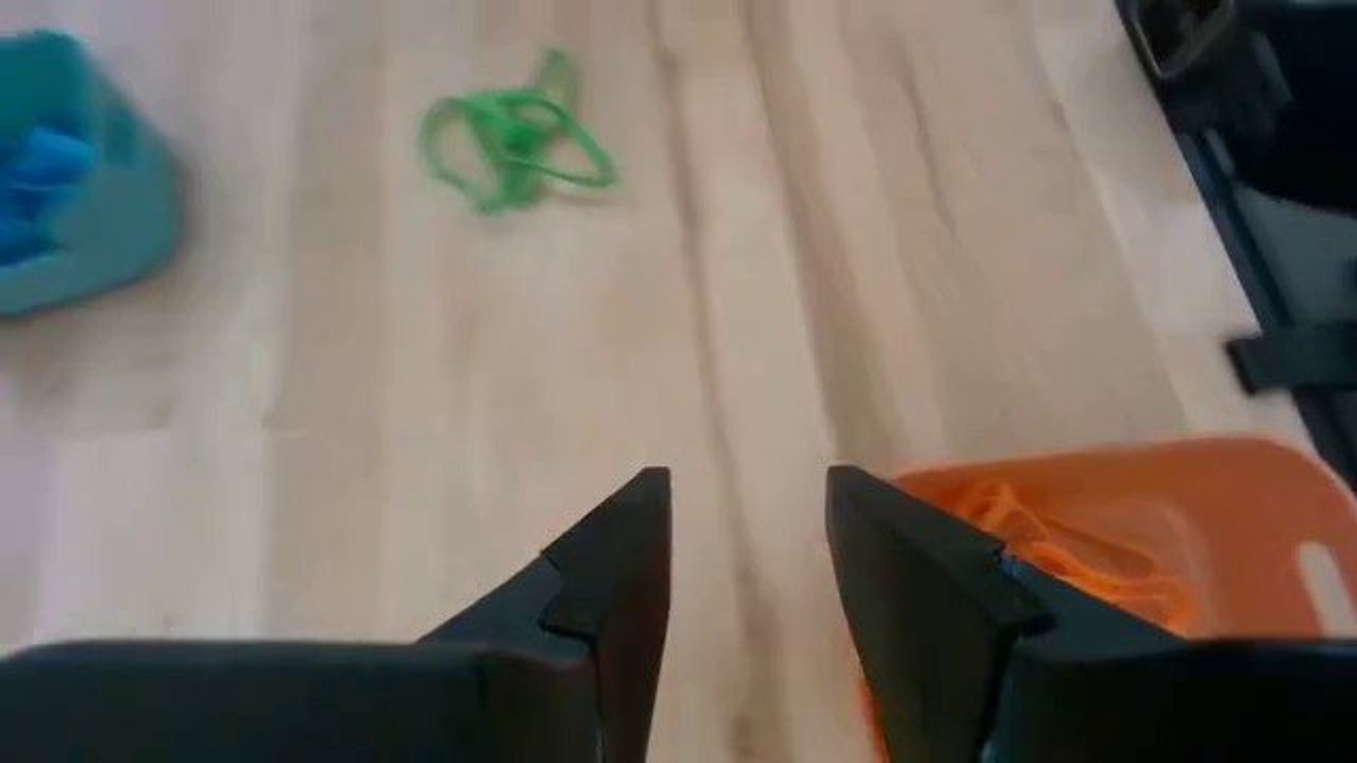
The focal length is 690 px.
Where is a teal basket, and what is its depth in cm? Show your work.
Position in the image: (111, 225)
Edges: (90, 60), (90, 295)
Span in pixels = 295 − 60 = 235 px
Physical span ≈ 10.0 cm
Distance = focal length × physical span ÷ span in pixels = 690 × 10.0 ÷ 235 = 29.4 cm
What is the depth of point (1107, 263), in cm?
29.3
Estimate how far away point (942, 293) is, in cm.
29.3
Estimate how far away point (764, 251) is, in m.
0.30
